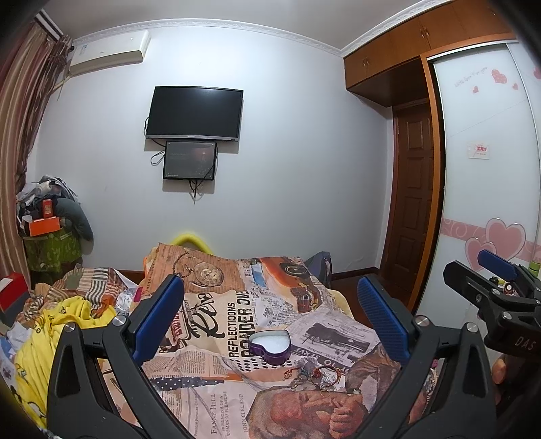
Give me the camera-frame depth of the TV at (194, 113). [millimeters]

About 1365 millimeters.

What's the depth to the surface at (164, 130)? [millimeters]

About 1314 millimeters.

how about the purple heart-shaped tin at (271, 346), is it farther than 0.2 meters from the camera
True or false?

True.

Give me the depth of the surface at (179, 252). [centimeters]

About 84.2 centimeters.

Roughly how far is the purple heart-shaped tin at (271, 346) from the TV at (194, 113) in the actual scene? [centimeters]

About 156.0 centimeters.

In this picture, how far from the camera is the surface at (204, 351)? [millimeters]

About 357 millimeters.

